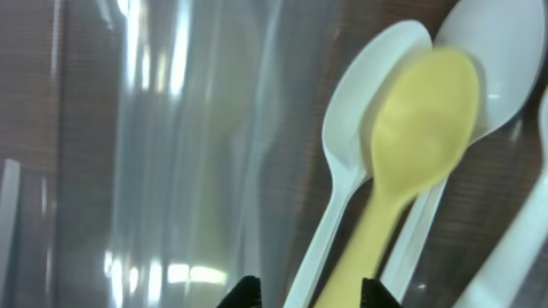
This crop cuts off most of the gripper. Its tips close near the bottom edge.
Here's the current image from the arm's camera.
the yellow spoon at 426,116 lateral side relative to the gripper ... right
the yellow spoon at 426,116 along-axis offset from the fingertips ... 53 mm
